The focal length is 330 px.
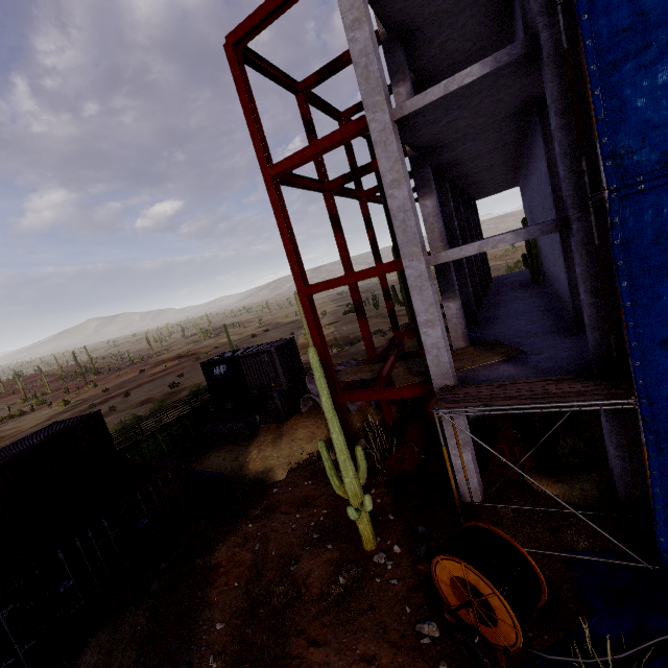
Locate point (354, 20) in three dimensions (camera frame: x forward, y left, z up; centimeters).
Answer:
(851, -52, 799)

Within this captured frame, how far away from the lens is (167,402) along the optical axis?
42438mm

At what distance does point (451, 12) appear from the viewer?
11453 mm

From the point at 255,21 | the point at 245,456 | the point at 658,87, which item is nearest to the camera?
the point at 658,87

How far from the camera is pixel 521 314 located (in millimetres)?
16250

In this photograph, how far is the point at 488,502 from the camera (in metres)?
10.4

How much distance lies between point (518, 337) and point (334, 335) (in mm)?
52169

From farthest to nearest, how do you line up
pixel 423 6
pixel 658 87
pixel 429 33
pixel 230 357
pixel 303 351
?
1. pixel 303 351
2. pixel 230 357
3. pixel 429 33
4. pixel 423 6
5. pixel 658 87

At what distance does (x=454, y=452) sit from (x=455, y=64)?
16.4 metres

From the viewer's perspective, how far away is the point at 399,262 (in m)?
9.74

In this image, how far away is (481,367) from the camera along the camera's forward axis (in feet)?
36.2

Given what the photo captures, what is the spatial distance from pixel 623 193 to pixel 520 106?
6.94m

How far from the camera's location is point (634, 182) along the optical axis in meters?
5.70

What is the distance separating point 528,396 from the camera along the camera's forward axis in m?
7.80

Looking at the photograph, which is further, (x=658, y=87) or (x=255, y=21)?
(x=255, y=21)

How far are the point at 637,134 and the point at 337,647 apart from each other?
11611mm

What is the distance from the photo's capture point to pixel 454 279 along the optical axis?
13.1 meters

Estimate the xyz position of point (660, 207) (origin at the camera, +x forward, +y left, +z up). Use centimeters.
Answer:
(564, -550, 214)

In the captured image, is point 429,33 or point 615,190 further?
point 429,33

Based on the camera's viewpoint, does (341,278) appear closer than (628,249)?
No

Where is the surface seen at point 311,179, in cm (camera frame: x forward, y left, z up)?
(1330, 89, 617)

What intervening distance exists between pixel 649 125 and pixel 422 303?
5541 millimetres

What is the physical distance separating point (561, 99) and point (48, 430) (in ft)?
67.7
